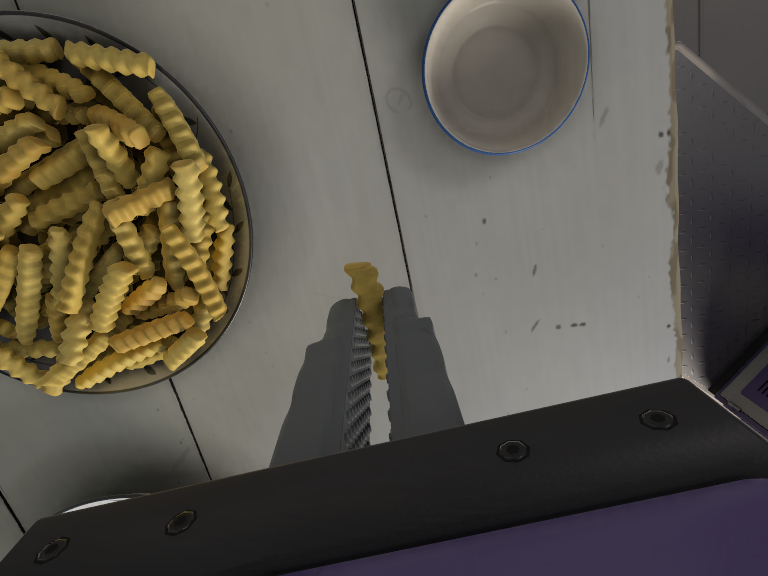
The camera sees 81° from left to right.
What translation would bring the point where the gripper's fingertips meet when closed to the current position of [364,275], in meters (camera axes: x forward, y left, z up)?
(-0.014, 0.004, 0.018)

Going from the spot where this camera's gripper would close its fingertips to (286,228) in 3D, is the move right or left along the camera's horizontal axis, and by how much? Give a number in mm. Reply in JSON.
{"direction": "left", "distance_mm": 57}

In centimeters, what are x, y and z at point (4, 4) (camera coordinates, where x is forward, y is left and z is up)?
(23.9, 20.0, 14.9)

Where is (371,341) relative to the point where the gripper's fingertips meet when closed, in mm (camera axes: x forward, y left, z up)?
(-5, 2, -8)

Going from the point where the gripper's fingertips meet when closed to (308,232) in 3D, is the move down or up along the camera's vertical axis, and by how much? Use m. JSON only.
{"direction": "up", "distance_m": 0.047}

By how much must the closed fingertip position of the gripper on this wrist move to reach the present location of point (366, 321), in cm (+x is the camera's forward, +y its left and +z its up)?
(-0.8, 0.4, 0.0)

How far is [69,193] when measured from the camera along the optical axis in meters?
0.235

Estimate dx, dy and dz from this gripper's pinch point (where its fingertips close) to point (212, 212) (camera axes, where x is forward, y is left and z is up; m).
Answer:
(0.048, 0.085, 0.052)

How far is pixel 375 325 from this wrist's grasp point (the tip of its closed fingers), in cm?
0.8

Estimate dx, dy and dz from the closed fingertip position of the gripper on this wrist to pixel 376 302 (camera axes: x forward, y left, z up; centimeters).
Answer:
(-1.1, 0.0, 0.8)

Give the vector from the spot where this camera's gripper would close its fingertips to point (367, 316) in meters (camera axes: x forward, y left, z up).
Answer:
(-0.009, 0.003, 0.002)

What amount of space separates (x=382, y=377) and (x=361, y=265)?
0.048 meters

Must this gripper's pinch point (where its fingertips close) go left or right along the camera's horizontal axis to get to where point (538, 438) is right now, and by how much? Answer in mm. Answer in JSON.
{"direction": "right", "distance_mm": 26}

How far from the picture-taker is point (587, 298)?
0.984ft

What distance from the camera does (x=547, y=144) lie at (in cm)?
26.8

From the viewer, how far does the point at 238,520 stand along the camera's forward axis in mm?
66

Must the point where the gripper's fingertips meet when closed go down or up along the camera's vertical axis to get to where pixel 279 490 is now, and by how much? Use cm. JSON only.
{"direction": "down", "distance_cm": 1.8}

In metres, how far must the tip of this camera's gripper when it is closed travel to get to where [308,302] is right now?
0.120
